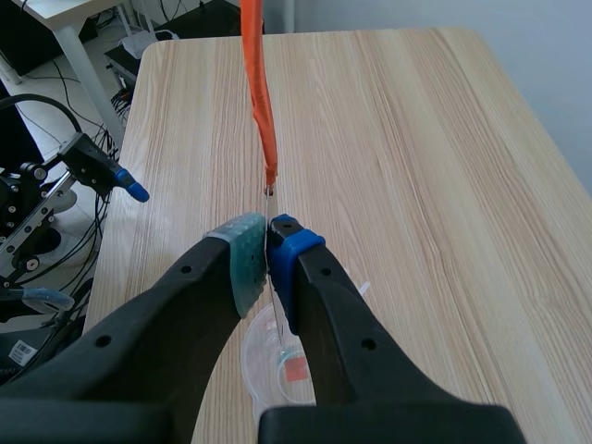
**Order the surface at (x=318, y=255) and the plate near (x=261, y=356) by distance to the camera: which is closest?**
The surface at (x=318, y=255)

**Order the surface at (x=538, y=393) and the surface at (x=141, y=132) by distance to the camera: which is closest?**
The surface at (x=538, y=393)

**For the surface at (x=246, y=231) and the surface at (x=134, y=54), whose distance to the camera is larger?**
The surface at (x=134, y=54)

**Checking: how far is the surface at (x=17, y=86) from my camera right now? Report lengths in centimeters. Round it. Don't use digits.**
One hundred seventy-seven centimetres

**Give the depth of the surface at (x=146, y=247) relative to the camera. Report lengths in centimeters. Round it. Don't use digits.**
Forty-two centimetres

